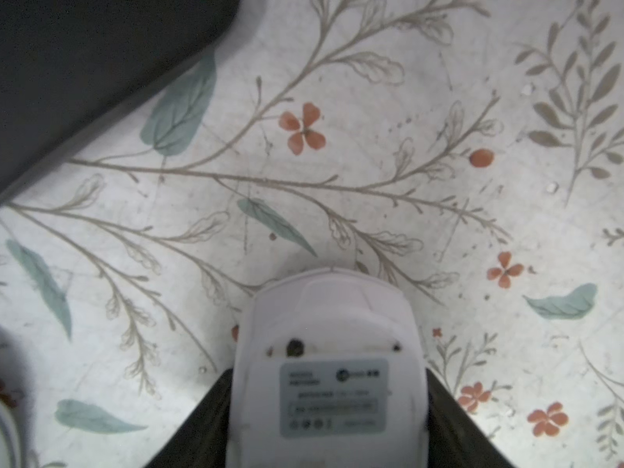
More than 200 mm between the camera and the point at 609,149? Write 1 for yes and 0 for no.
0
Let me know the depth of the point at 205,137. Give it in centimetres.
8.0 cm
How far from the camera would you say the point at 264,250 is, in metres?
0.088 m
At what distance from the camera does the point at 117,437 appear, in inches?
4.0 in
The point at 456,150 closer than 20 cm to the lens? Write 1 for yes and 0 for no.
1
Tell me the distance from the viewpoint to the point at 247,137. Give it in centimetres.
8.0 cm
